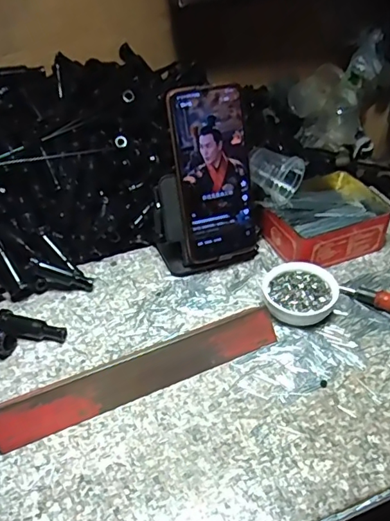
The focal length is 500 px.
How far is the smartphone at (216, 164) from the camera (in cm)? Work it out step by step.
Edges: (202, 85), (223, 260)
Actual span parallel to the image plane: about 17.8 cm
Span in the image = sqrt((223 - 202)^2 + (260 - 85)^2) = 176 px
Distance from the camera = focal length * actual span / span in the image = 500 * 17.8 / 176 = 50.6 cm
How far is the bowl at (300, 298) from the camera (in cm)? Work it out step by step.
Edges: (262, 294), (339, 294)
Actual span parallel to the image plane: about 7.7 cm
Span in the image = 339 - 262 = 77 px
Distance from the camera = focal length * actual span / span in the image = 500 * 7.7 / 77 = 50.0 cm
